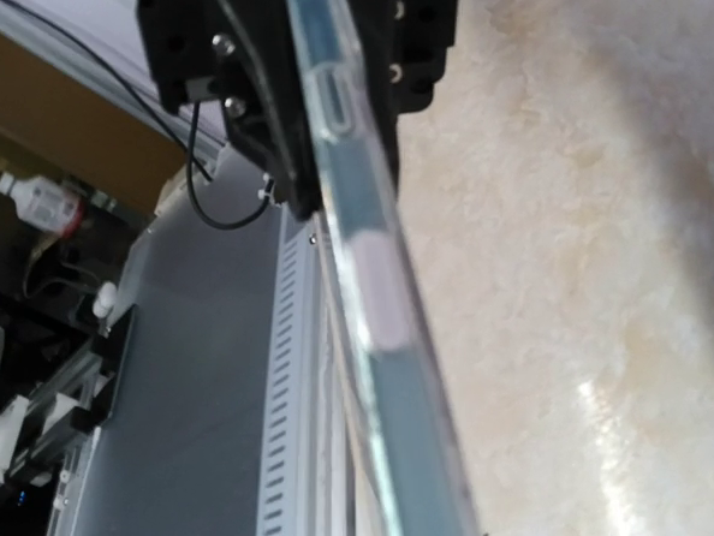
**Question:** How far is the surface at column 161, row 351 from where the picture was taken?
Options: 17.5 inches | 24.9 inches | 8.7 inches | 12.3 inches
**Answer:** 24.9 inches

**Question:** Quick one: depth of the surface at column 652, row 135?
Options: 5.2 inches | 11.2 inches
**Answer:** 11.2 inches

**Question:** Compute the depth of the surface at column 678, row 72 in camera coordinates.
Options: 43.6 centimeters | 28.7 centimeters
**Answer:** 28.7 centimeters

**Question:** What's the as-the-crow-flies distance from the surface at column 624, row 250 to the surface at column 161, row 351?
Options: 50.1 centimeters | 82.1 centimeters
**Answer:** 50.1 centimeters

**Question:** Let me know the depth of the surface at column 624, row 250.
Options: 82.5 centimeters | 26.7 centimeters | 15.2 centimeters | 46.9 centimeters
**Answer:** 26.7 centimeters

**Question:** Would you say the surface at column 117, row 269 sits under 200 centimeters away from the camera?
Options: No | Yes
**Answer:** Yes

